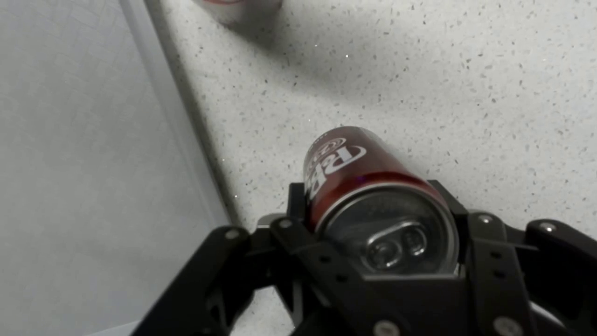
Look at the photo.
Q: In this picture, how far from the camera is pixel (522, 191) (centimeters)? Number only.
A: 23.8
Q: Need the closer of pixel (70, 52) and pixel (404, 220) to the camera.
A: pixel (404, 220)
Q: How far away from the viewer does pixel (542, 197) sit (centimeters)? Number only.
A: 23.9
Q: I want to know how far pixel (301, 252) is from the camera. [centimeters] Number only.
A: 9.9
